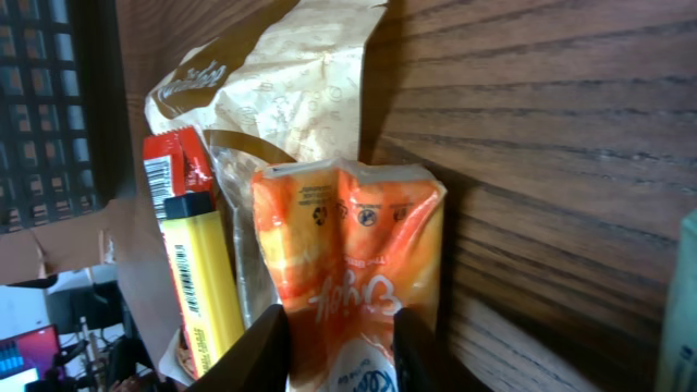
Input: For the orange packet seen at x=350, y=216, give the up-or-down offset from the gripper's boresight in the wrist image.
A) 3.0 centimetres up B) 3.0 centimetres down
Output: A
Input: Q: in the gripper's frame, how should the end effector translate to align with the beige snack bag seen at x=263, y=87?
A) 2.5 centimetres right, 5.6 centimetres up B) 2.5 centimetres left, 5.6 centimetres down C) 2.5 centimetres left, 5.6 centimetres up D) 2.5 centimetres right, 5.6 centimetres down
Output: C
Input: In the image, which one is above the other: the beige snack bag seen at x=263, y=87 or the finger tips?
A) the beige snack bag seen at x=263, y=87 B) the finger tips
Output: A
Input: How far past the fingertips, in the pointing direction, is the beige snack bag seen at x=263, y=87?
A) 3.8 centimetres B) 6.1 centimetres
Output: A
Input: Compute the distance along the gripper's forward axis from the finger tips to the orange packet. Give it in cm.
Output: 0.6 centimetres.
